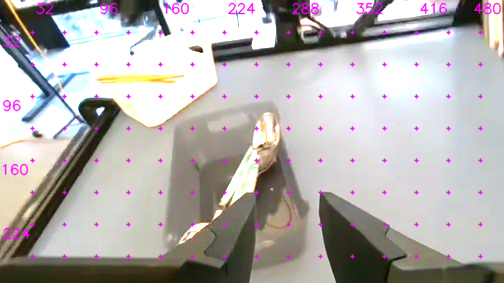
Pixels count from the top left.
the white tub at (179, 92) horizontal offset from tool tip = 164 millimeters to the left
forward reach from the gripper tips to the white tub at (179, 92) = 417 millimeters
